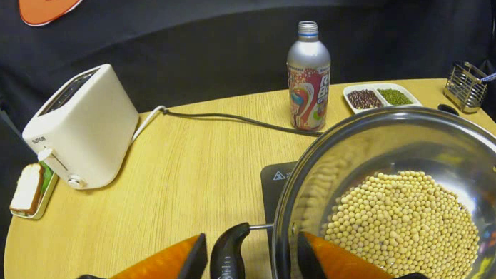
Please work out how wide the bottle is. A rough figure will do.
56 mm
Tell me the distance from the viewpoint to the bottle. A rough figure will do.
272 mm
